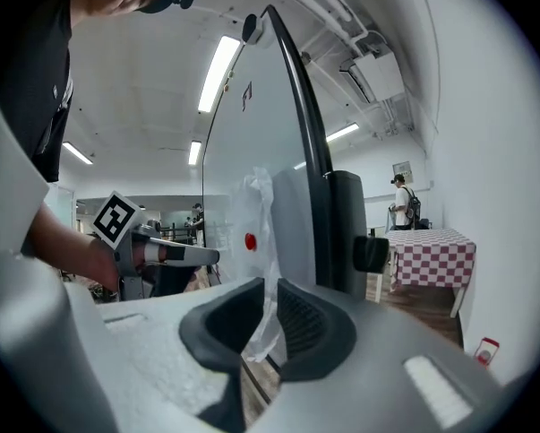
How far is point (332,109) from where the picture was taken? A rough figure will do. about 2.4 m
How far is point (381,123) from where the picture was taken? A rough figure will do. about 2.4 m
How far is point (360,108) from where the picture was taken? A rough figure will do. about 2.2 m
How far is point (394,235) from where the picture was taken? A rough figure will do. about 1.4 m
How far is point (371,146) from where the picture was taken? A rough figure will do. about 3.0 m
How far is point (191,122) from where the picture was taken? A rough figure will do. about 2.7 m
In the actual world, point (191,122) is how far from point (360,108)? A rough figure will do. about 4.1 m
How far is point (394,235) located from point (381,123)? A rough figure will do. about 3.1 m
